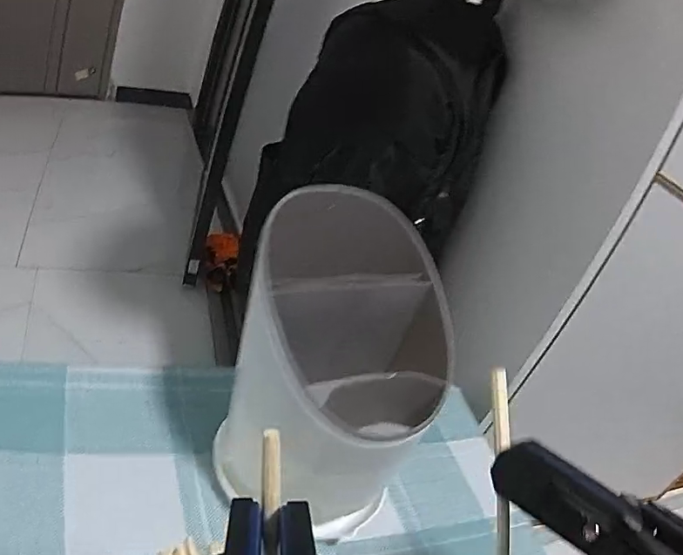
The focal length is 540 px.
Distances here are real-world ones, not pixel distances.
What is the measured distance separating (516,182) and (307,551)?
18.79 inches

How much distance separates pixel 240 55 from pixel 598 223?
0.73 meters

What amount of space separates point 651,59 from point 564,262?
0.20 metres

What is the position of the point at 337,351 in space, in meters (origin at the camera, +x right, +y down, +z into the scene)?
(-0.002, 0.041, 0.295)

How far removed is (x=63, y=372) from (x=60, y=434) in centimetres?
5.6

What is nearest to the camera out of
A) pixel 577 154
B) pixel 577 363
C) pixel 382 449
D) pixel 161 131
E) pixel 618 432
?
pixel 382 449

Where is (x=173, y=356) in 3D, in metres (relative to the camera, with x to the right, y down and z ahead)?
(-0.317, 0.146, 0.976)

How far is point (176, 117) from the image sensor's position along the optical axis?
218.9 cm

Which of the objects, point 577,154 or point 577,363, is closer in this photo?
point 577,154

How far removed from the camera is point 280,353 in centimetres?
23.3

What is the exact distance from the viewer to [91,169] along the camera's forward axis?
5.045ft

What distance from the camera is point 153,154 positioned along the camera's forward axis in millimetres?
1776

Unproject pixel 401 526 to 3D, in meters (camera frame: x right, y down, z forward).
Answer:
(0.043, 0.162, 0.327)

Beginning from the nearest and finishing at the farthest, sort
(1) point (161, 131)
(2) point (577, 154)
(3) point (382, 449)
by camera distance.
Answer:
1. (3) point (382, 449)
2. (2) point (577, 154)
3. (1) point (161, 131)

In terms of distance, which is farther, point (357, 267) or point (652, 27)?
point (652, 27)

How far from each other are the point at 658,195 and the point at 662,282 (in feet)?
0.37

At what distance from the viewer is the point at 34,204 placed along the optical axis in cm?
127.4

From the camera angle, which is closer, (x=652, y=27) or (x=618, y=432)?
(x=652, y=27)

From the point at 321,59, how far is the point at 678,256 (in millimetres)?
422

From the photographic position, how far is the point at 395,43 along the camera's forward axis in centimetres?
47.9

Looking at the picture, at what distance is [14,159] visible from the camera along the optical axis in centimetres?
146.6

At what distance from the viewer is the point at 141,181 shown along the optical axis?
1567 millimetres

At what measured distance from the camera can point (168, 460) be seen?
307 millimetres
